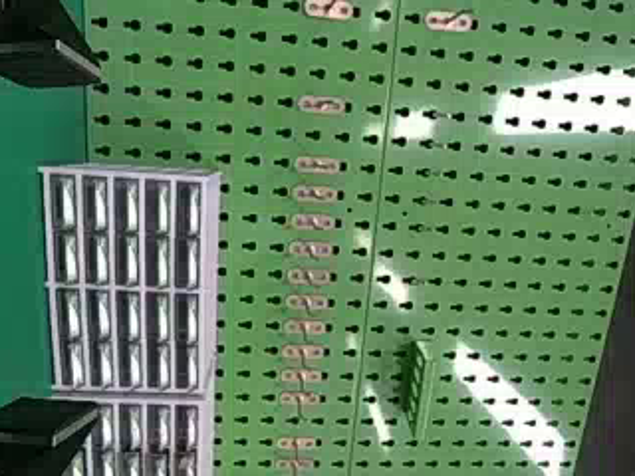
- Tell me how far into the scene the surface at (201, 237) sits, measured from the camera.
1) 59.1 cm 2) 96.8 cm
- 1) 59.1 cm
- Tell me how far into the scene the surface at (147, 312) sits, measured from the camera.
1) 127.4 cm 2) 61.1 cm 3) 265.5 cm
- 2) 61.1 cm
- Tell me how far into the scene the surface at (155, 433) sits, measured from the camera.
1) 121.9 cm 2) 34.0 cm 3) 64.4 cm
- 3) 64.4 cm
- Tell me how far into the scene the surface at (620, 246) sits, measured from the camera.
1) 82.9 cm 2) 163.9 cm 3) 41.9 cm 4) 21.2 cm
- 1) 82.9 cm
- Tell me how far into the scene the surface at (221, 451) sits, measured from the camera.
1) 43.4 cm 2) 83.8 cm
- 2) 83.8 cm
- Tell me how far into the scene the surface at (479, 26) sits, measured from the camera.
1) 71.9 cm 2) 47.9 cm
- 1) 71.9 cm
